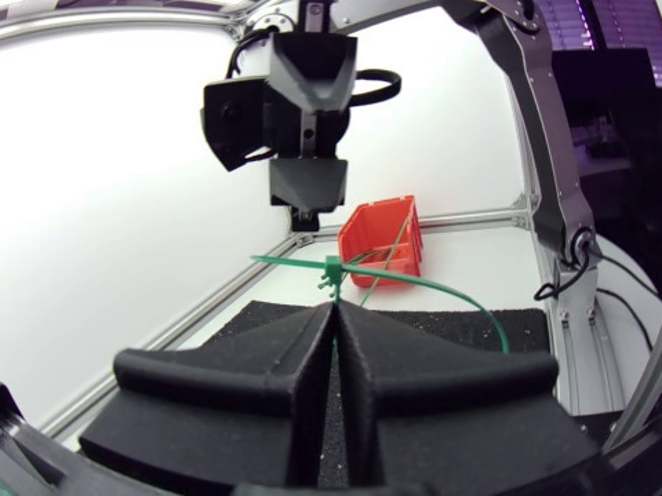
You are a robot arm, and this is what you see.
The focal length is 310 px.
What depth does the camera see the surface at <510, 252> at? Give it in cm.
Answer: 58.4
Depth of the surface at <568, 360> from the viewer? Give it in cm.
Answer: 26.0
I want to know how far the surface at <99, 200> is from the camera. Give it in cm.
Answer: 50.5
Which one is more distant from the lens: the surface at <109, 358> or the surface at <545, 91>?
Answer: surface at <109, 358>
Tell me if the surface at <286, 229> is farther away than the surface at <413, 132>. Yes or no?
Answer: yes
